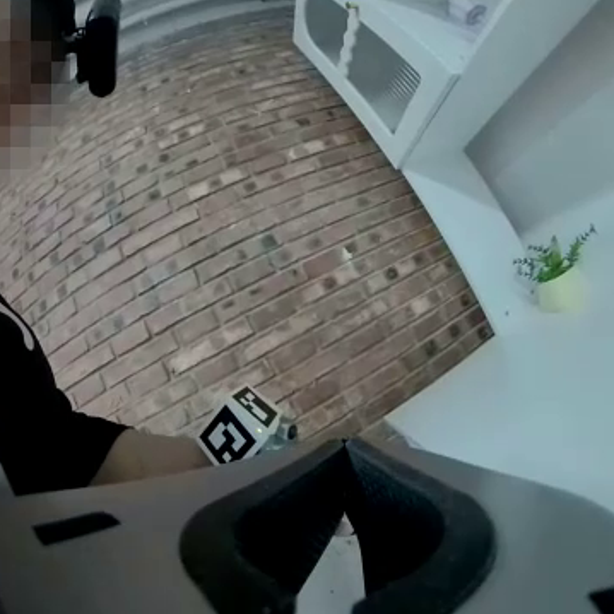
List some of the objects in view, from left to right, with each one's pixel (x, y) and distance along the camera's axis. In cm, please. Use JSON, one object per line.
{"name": "small white box", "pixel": [247, 419], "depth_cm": 23.4}
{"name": "green potted plant", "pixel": [560, 286], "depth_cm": 48.3}

